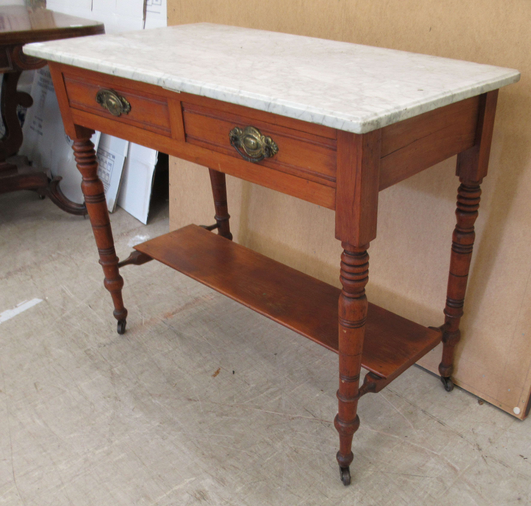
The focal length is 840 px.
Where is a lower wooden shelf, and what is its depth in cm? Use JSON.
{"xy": [290, 297], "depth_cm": 202.7}
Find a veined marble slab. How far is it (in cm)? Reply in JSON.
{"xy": [284, 71], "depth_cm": 163.7}
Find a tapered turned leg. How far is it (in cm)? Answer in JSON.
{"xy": [351, 346], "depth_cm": 165.1}
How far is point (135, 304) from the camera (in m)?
2.433
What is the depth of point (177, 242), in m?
2.302
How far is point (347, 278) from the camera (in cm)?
156.5
